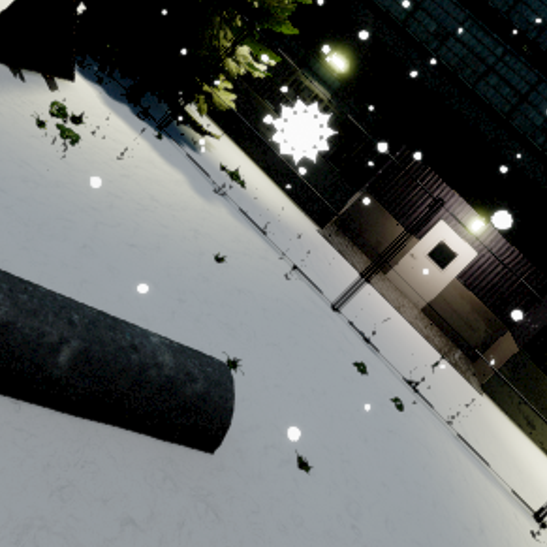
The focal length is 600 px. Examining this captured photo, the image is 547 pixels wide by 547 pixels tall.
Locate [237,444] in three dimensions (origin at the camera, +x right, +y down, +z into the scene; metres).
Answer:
(-0.35, 1.67, 6.68)

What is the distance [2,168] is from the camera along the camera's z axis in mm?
7060

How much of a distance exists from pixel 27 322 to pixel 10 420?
68 centimetres

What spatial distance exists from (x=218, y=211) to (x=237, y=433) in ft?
19.1

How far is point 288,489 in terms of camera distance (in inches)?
268

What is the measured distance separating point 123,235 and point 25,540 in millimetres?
4452

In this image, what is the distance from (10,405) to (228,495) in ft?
7.18

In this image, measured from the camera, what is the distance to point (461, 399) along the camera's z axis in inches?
586

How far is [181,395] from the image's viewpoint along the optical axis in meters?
5.82

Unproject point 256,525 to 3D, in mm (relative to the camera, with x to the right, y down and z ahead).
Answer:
(-138, 2181, 6014)

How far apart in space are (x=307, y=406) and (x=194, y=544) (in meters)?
3.43

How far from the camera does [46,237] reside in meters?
6.71

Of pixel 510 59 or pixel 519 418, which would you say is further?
pixel 519 418

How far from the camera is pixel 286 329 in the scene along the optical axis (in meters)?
9.95

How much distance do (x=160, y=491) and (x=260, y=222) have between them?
28.0ft

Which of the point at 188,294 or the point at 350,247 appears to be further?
the point at 350,247

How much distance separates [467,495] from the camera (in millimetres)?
10539

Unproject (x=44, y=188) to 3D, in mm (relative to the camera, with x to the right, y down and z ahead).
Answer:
(-2813, -1082, 7439)

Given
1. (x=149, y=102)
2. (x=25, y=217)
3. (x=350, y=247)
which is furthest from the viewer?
(x=350, y=247)

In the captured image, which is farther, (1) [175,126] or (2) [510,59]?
(2) [510,59]

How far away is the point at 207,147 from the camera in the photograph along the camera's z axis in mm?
14935

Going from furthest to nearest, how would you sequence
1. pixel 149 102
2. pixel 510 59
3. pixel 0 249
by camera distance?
pixel 510 59
pixel 149 102
pixel 0 249

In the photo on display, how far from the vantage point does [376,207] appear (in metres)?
18.9
